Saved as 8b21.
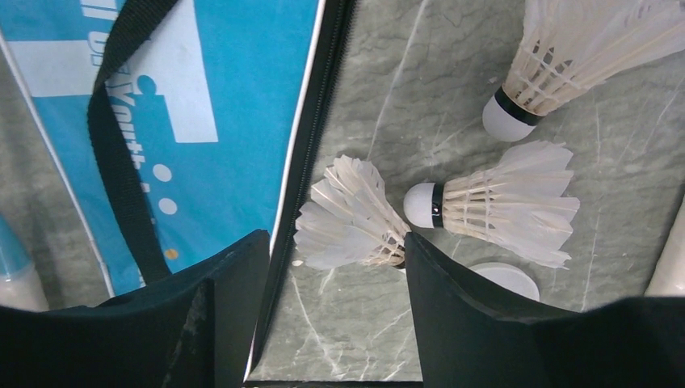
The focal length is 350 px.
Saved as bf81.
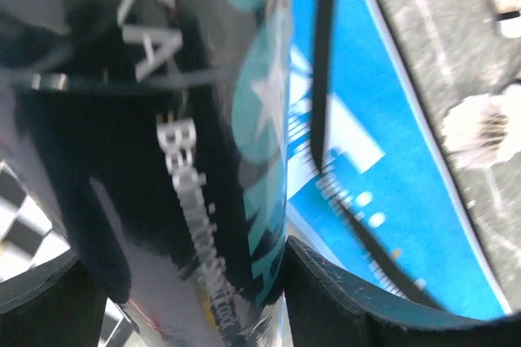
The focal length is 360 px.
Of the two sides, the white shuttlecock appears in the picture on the right.
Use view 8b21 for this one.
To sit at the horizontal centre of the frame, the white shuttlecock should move left.
